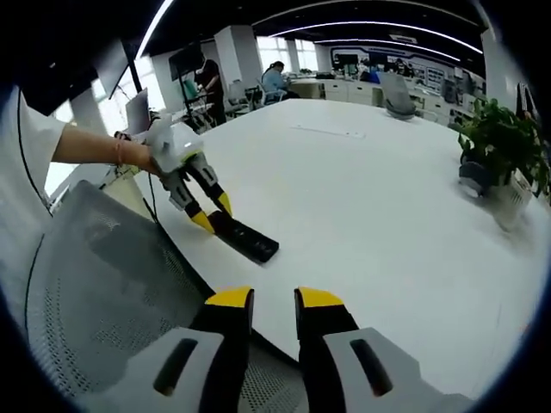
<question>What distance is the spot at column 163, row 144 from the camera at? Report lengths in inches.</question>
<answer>7.6</answer>
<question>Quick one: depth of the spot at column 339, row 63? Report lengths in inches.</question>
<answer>146.4</answer>
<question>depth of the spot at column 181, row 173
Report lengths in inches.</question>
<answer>10.6</answer>
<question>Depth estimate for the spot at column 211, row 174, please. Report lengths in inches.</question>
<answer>11.9</answer>
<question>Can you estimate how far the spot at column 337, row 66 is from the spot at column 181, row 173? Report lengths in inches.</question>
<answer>224.5</answer>
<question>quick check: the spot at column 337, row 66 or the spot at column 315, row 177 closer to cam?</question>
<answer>spot at column 315, row 177</answer>
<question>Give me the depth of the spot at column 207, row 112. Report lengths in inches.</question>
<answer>86.8</answer>
